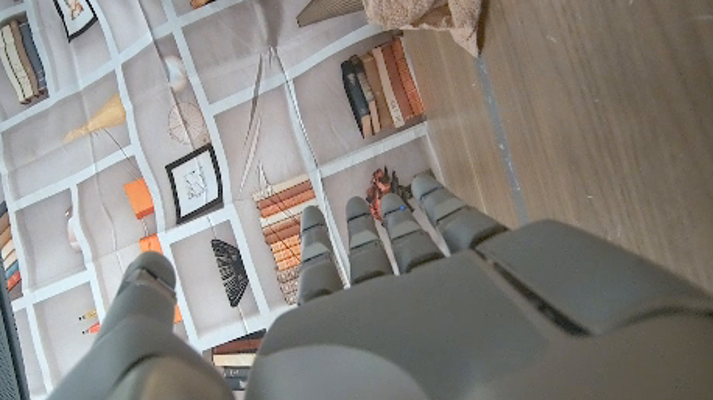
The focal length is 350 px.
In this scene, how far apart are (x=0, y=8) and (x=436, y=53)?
873 mm

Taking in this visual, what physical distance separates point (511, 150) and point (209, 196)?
0.48m

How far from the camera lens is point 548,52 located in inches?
8.20

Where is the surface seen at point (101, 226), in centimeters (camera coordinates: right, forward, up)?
(-47.8, 59.6, -4.6)

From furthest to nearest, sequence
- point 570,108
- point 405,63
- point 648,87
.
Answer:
point 405,63 → point 570,108 → point 648,87

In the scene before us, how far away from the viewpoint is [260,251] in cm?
58.3

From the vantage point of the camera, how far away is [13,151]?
0.62 meters

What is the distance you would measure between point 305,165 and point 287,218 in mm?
89

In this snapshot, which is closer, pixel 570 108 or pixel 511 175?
pixel 570 108

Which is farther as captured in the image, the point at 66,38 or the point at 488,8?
the point at 66,38

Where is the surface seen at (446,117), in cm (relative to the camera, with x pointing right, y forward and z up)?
(10.9, 45.0, 9.6)

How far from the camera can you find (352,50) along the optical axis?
0.56 meters

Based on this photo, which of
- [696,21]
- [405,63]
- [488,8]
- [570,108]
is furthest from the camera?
[405,63]

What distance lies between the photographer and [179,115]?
0.58 meters

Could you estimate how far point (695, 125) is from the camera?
13.8 cm

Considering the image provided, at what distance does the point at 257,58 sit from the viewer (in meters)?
0.58

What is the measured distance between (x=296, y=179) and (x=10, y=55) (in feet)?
2.12

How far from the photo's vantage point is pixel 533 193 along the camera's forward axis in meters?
0.28

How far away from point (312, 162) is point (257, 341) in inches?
11.60

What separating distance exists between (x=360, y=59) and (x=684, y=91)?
18.78 inches

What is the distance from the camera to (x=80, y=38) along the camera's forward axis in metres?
0.61

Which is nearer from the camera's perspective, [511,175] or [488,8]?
[488,8]

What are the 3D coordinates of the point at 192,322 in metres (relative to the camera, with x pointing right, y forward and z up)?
(-0.293, 0.588, -0.200)
